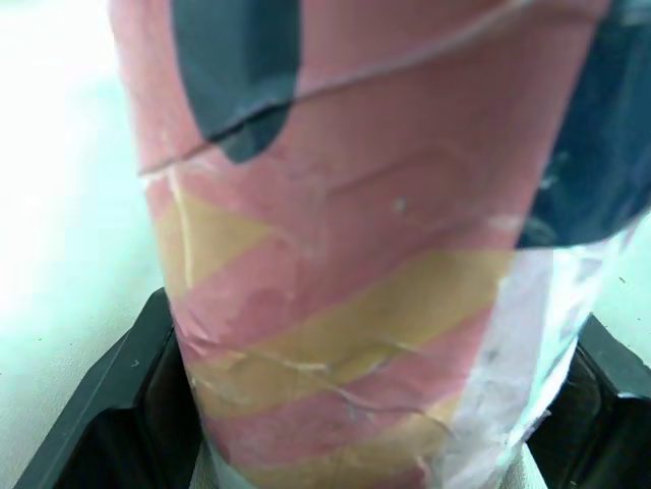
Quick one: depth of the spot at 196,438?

74mm.

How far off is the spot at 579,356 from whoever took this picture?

63mm.

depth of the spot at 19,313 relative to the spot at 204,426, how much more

30mm.

